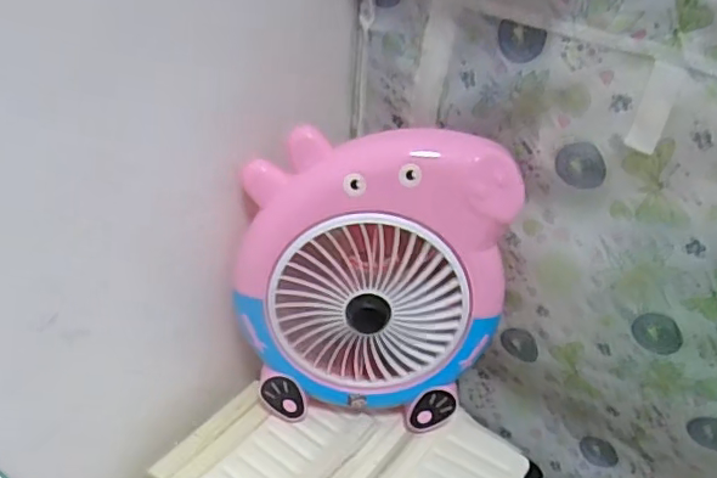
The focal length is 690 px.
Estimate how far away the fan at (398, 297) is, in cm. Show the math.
Edges: (410, 128), (412, 430)
Physical span ≈ 28.1 cm
Apparent span = √((412 − 410)² + (430 − 128)²) = 302 px
Depth = focal length × physical span / apparent span = 690 × 28.1 / 302 = 64.2 cm
